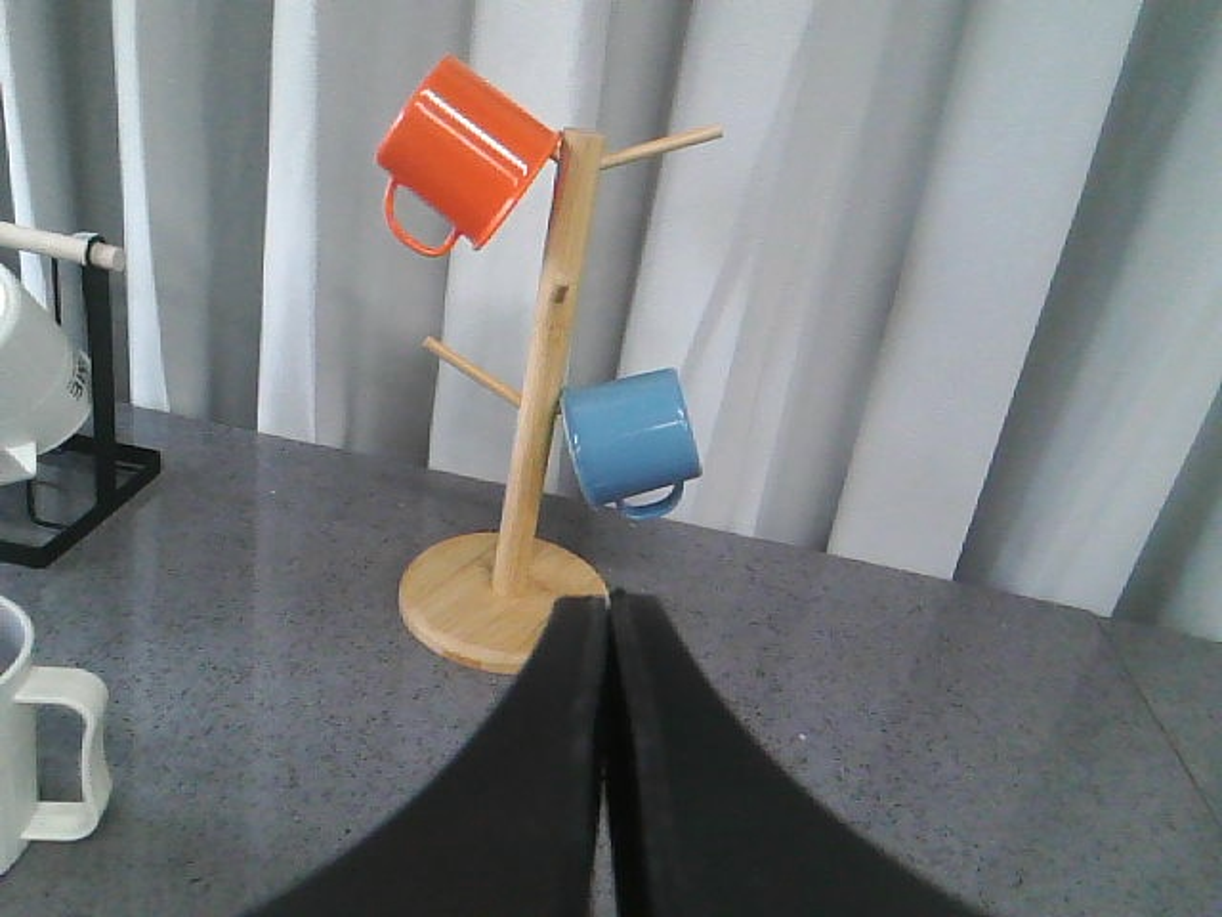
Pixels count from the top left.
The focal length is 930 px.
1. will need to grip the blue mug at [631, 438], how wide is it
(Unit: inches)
approximately 2.6 in
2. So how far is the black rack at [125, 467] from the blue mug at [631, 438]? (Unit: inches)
approximately 14.3 in
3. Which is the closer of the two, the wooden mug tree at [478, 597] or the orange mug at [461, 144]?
the orange mug
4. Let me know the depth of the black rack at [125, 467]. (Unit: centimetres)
approximately 63.5 cm
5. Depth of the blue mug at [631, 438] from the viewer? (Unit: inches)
approximately 20.0 in
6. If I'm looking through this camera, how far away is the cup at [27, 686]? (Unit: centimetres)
approximately 34.6 cm
